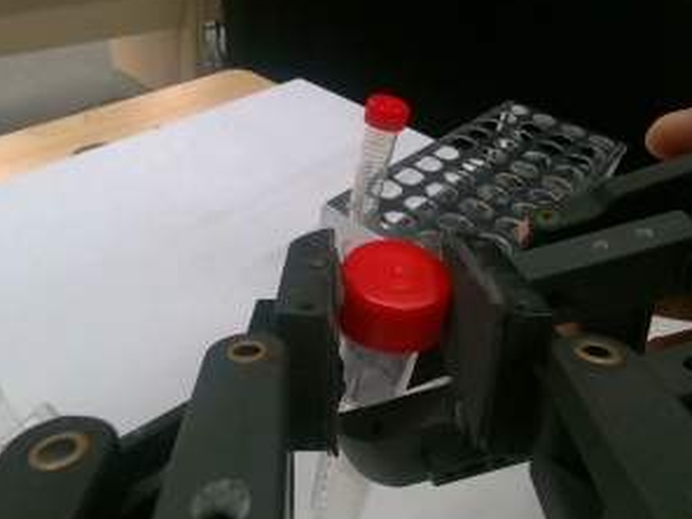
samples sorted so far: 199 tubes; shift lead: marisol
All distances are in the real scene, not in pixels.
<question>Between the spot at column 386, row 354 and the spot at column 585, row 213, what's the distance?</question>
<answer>approximately 2.9 inches</answer>
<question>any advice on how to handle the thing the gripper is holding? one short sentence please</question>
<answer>grip it gently and keep it upright so it doesn't slip or crack.</answer>
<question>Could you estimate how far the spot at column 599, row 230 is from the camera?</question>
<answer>approximately 5.3 inches</answer>
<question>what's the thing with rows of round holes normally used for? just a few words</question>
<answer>holding test tubes upright</answer>
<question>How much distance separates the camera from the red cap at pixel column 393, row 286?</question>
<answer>approximately 3.9 inches</answer>
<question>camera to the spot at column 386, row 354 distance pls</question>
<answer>approximately 3.9 inches</answer>
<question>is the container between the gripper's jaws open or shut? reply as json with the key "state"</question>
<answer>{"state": "shut"}</answer>
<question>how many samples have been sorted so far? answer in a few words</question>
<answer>199 tubes</answer>
